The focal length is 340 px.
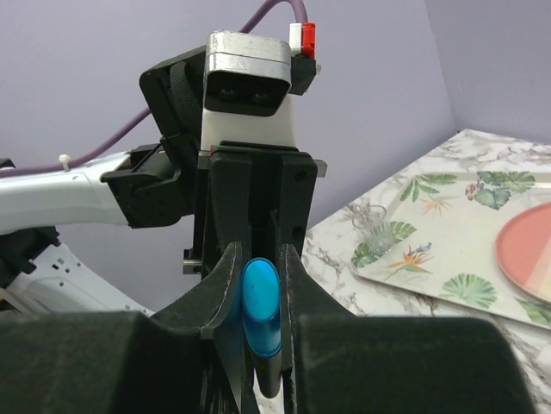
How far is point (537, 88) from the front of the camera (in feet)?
1.995

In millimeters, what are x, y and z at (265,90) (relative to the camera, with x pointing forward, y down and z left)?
(170, -60, 6)

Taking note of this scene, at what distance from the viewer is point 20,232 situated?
15.10 inches

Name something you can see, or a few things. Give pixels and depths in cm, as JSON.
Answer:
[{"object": "blue cap", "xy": [260, 302], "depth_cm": 11.3}]

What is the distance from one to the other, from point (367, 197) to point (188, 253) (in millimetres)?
611

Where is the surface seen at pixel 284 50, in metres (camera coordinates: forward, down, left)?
(0.164, -0.077, -0.003)

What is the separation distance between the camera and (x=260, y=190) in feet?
0.645

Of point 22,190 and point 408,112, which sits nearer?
point 22,190

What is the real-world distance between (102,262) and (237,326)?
0.712 m

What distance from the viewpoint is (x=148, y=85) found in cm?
23.2

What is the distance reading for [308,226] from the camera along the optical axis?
2.755 ft

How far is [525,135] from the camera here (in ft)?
2.259

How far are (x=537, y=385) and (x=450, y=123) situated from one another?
0.690 meters

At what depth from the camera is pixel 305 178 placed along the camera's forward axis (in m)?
0.191

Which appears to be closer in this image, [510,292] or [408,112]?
[510,292]

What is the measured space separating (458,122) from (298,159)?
80.8cm

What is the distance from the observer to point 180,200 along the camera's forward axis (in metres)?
0.277

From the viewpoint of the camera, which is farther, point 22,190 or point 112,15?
point 112,15
